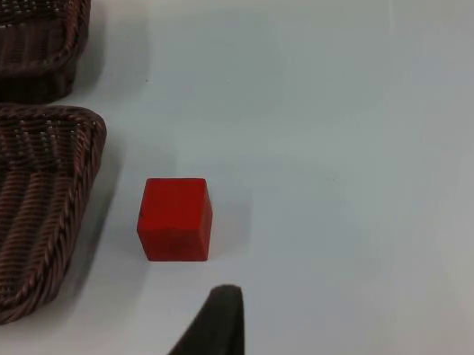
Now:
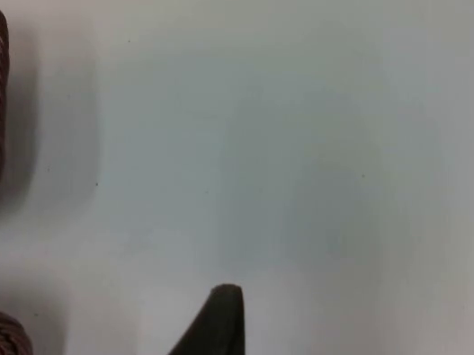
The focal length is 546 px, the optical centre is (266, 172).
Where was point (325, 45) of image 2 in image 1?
[315, 5]
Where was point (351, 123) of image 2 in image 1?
[335, 44]
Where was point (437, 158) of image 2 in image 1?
[399, 61]
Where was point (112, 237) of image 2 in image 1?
[158, 109]
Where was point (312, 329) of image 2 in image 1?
[308, 156]
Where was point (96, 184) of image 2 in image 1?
[147, 81]
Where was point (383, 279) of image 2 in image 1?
[362, 127]
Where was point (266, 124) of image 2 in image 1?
[273, 47]
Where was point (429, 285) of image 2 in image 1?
[396, 129]
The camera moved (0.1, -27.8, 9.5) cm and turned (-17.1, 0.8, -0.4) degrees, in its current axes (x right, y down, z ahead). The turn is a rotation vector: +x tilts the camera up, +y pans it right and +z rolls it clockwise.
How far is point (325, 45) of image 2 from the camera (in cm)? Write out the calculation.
In image 1: (315, 5)
Lens distortion: small
Corrected for the turn = (315, 5) rotated by (17.1, -0.8, 0.4) degrees = (316, -197)
Parallax in y = -197 − 45 = -242 px
Pixels from centre = -197 − 172 = -369 px
Depth = (focal length × move down − pixels from centre × move ahead) ÷ parallax = (546 × (-27.8) − (-369) × 9.5) ÷ (-242) = (-15178.8 − (-3505.5)) ÷ (-242) = -11673.3 ÷ (-242) = 48.2 cm
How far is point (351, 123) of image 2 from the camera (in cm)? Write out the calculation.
In image 1: (335, 44)
Lens distortion: small
Corrected for the turn = (335, 44) rotated by (17.1, -0.8, 0.4) degrees = (337, -146)
Parallax in y = -146 − 123 = -269 px
Pixels from centre = -146 − 172 = -318 px
Depth = (focal length × move down − pixels from centre × move ahead) ÷ parallax = (546 × (-27.8) − (-318) × 9.5) ÷ (-269) = (-15178.8 − (-3021)) ÷ (-269) = -12157.8 ÷ (-269) = 45.2 cm
